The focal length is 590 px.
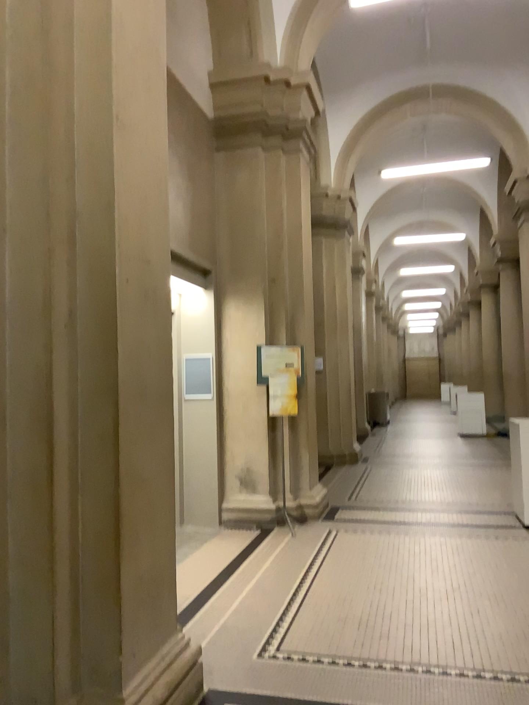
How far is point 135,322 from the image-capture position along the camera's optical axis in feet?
8.24

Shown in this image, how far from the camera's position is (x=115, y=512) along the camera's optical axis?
2.32m

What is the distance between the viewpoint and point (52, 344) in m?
2.23

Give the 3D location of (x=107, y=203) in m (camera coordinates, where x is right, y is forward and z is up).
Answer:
(-0.64, 2.38, 0.59)

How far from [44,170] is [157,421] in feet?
3.70

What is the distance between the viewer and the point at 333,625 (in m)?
3.46

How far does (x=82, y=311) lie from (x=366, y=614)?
2.56 m

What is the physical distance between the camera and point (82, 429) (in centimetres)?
234

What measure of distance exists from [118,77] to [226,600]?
3.14 metres

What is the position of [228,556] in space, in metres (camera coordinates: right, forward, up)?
(-0.30, 4.80, -1.68)

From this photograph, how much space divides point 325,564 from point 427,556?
824 mm

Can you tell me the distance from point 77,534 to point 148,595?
0.44 m

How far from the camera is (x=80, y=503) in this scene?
2.33 m

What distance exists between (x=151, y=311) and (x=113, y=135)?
0.75m

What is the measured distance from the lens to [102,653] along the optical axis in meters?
2.30

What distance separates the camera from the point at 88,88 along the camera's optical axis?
94.4 inches

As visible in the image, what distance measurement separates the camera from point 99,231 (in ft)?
7.81

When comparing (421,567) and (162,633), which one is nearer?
(162,633)

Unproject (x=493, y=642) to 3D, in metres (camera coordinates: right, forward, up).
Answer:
(1.23, 3.18, -1.57)
